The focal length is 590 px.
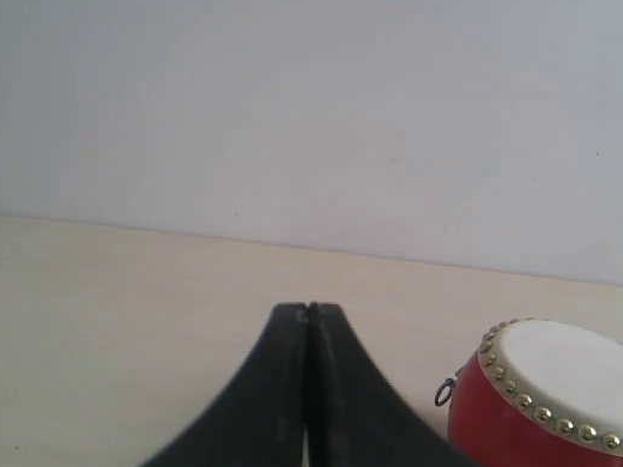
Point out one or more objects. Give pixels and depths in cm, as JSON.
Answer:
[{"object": "red drum", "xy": [567, 413], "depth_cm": 31.9}]

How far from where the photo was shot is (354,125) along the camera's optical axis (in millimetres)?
640

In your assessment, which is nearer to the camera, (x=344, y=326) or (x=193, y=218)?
(x=344, y=326)

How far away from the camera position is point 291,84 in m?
0.62

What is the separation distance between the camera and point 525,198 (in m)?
0.69

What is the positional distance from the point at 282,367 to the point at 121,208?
62.3cm

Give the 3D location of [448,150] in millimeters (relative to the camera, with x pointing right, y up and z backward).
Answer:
(154, 94, -659)

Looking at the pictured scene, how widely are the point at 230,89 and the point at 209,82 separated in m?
0.02

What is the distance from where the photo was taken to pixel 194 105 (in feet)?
2.04

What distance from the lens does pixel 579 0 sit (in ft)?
1.94

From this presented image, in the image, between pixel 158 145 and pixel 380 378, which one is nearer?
pixel 380 378

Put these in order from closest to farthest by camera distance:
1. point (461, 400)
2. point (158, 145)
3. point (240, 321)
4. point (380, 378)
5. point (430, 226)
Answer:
point (380, 378), point (461, 400), point (240, 321), point (158, 145), point (430, 226)

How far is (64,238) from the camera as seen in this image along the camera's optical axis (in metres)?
0.64

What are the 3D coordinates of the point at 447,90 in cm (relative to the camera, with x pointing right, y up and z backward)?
(14.6, 15.4, -62.8)

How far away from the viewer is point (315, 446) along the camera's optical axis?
9.6cm

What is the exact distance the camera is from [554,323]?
1.329 feet

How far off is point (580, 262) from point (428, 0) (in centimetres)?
37.5

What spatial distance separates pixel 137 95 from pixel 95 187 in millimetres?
120
